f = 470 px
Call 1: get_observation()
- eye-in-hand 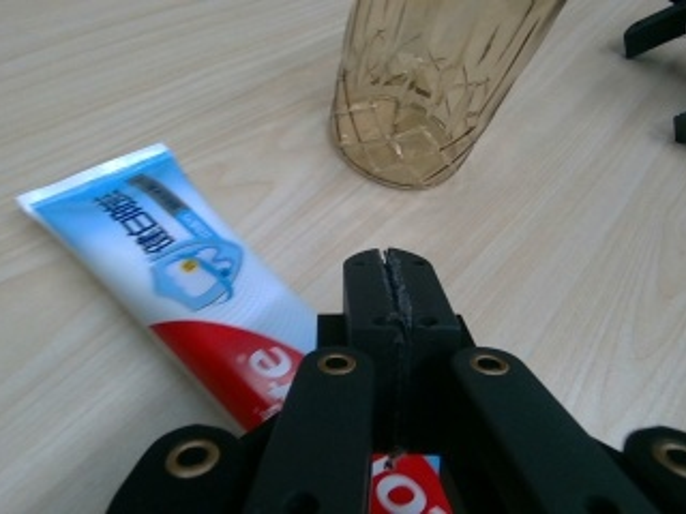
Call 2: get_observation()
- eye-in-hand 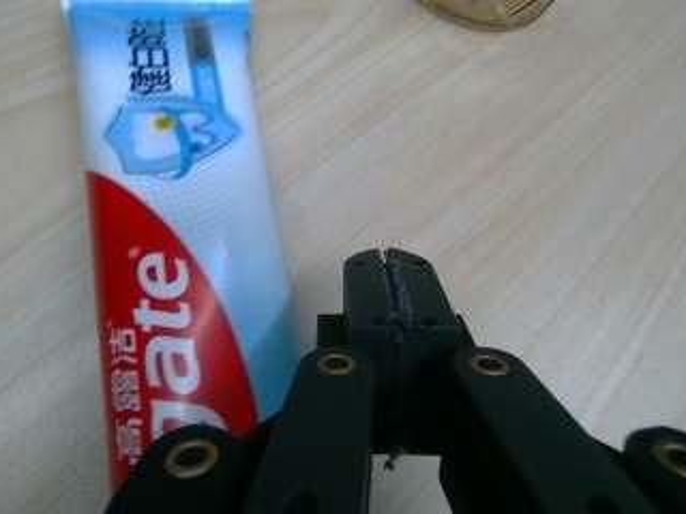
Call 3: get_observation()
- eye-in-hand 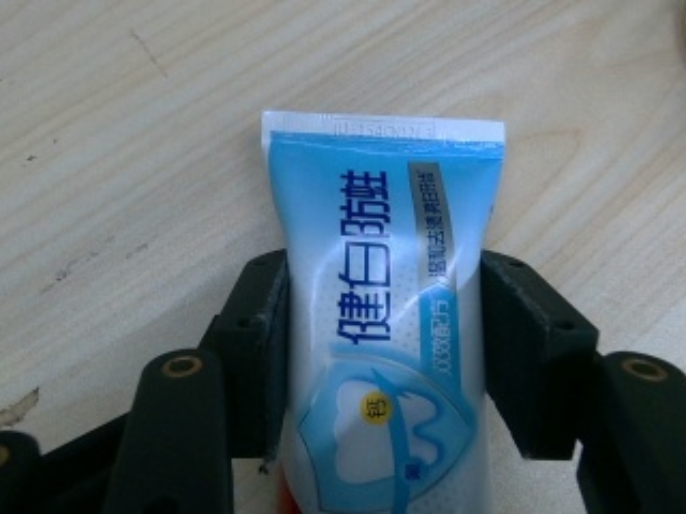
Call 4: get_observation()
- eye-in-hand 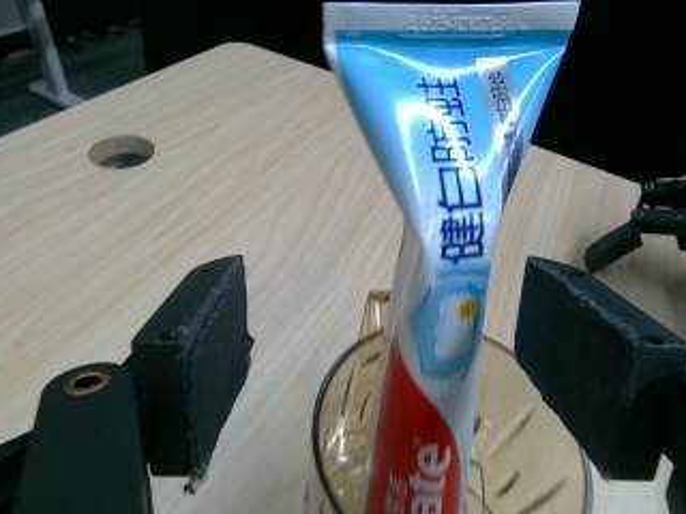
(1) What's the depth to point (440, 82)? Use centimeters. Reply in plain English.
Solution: It's roughly 10.6 cm from the lens.
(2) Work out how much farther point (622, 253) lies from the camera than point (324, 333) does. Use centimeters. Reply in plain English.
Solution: Roughly 5.1 cm.
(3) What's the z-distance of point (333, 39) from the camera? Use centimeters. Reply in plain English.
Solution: 10.8 cm or so.
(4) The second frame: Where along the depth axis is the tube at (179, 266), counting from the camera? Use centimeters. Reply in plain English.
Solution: 10.1 cm.
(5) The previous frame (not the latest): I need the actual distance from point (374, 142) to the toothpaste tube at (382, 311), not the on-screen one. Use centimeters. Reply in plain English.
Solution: 3.5 cm
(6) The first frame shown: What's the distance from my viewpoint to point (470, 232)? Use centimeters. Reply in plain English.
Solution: It's roughly 21.9 cm from the lens.
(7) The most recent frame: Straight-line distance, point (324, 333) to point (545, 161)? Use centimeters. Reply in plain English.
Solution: Best guess: 29.6 cm.
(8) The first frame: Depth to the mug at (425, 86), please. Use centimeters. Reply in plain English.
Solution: I'd say 17.9 cm.
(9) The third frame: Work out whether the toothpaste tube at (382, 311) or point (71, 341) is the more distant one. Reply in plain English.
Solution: It would be point (71, 341).
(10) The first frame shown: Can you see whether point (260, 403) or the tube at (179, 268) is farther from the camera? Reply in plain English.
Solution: Looks like the tube at (179, 268).
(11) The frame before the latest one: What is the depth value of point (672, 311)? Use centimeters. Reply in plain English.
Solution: I'd estimate 11.2 cm.
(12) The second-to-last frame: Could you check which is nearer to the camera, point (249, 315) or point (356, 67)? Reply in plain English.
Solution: Point (249, 315) is closer to the camera.
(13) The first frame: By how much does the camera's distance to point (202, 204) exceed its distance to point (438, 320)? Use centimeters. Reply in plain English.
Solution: Around 9.4 cm deeper.
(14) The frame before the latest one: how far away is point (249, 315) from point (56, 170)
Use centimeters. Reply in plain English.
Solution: Around 8.3 cm, point to point.
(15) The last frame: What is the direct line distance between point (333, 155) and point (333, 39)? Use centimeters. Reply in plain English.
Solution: approx 29.7 cm
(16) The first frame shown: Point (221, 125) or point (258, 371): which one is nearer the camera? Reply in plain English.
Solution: Closer: point (258, 371)
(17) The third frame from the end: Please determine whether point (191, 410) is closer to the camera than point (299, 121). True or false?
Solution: true
